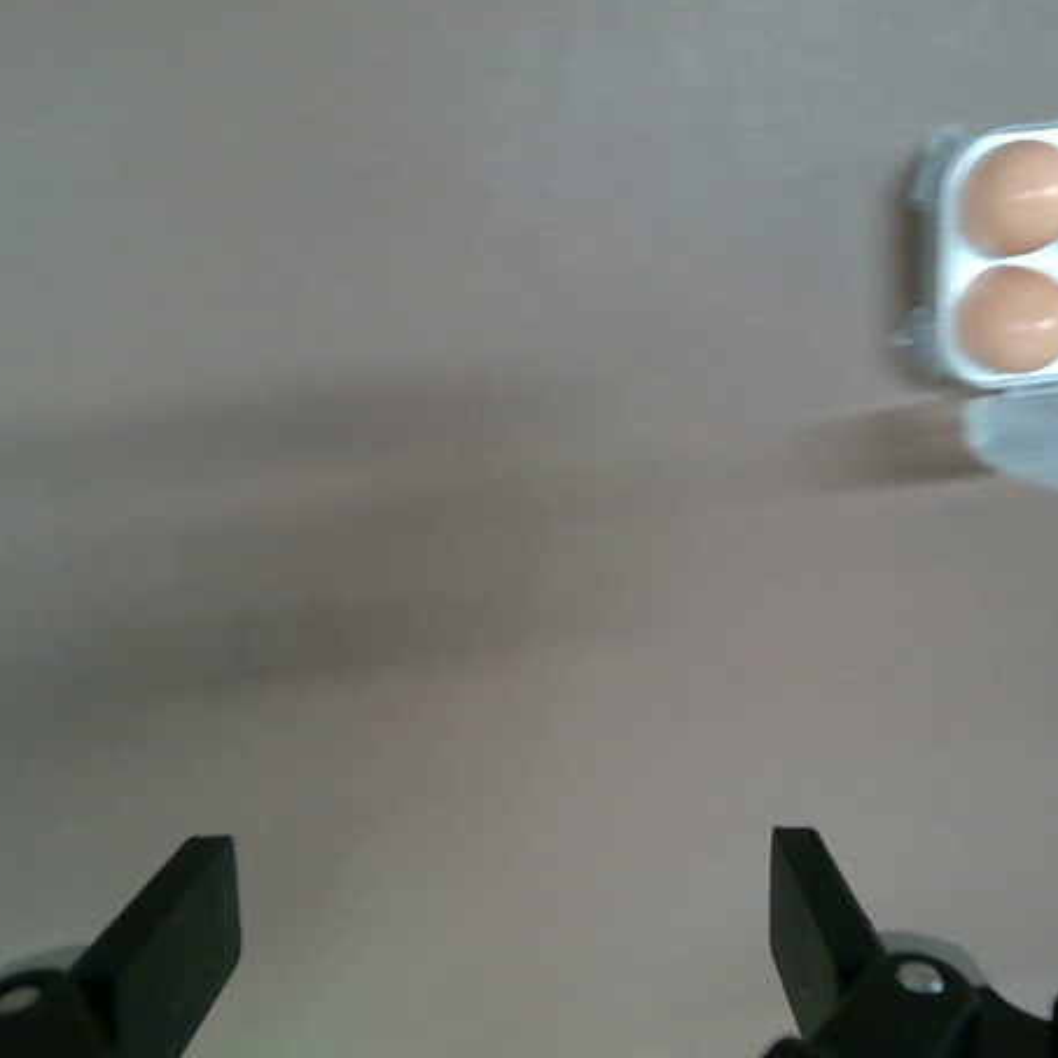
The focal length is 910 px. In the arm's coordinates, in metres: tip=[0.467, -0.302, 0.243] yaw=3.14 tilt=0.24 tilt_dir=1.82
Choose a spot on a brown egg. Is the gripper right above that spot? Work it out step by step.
Brown egg: at (1028, 188)
Spot straight below the gripper: (505, 471)
Error right in the image ≈ 0.196 m
Error up in the image ≈ 0.113 m
Image right, in the arm's axes = (cos(yaw), sin(yaw)) = (cos(3.14), sin(3.14)) = (-1.000, 0.002)
Image up, in the arm's axes = (-sin(yaw), cos(yaw)) = (-0.002, -1.000)
Move = error right · image right + error up · image up = 0.196 · (-1.000, 0.002) + 0.113 · (-0.002, -1.000) = (-0.196, -0.113) m
New position = tip + move = (0.467, -0.302) + (-0.196, -0.113) = (0.271, -0.415) m
Length of the move = √((-0.196)² + (-0.113)²) = 0.226 m
Lined up (within 0.02 m)? 0.226 ≥ 0.02, so no
